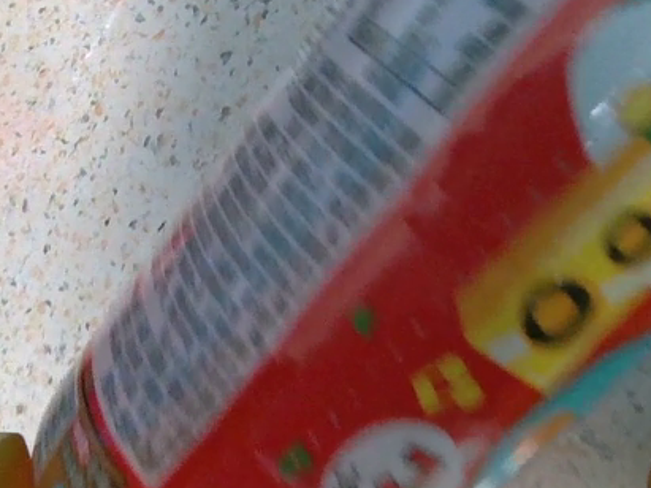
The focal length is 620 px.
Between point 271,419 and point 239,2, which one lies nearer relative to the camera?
point 271,419

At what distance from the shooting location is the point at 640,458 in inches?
3.98

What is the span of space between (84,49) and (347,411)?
160 millimetres

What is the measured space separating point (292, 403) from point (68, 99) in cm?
15.3

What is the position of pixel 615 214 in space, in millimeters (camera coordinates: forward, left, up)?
(55, -26, 3)

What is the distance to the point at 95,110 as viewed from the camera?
0.178 metres

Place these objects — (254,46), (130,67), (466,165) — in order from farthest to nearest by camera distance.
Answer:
(130,67) → (254,46) → (466,165)

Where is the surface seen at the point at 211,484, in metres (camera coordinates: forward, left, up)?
(0.069, 0.013, -0.027)

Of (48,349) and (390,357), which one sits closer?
(390,357)

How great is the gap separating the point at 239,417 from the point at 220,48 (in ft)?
0.372

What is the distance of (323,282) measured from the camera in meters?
0.063

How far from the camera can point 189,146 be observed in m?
0.158

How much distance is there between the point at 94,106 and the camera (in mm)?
178

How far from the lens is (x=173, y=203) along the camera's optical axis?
0.159 m

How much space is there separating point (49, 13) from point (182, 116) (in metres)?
0.072

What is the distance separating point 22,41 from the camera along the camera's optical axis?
20.0 cm

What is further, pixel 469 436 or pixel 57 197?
pixel 57 197

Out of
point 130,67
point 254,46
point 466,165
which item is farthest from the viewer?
point 130,67

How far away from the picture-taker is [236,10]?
15.4 centimetres

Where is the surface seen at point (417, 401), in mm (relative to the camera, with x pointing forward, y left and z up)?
(61, -9, -16)

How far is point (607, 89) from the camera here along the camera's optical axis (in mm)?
53

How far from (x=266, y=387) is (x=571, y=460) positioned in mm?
67

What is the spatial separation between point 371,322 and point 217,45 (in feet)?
0.382
